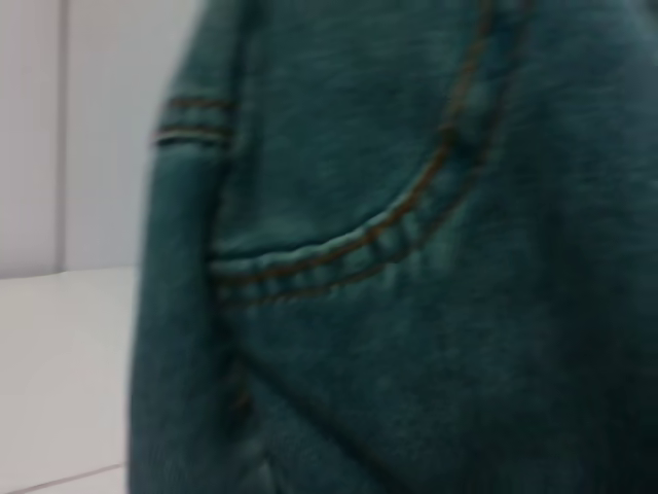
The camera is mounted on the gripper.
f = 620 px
The spot at (x=85, y=469) — depth? Use a full sentence.
The distance between the lens and the spot at (x=85, y=469) is 38 centimetres.
what is distance of the spot at (x=49, y=357) to the camera
Use a full sentence.
The estimated depth of the spot at (x=49, y=357) from the camera is 57 centimetres.
What distance separates the spot at (x=78, y=24) from the camera? Use a full sentence.
In this image, the depth of the spot at (x=78, y=24) is roughly 83 centimetres.
closer one? the spot at (x=121, y=312) / the spot at (x=37, y=259)
Use a full sentence.
In the depth comparison of the spot at (x=121, y=312) and the spot at (x=37, y=259), the closer one is the spot at (x=121, y=312).
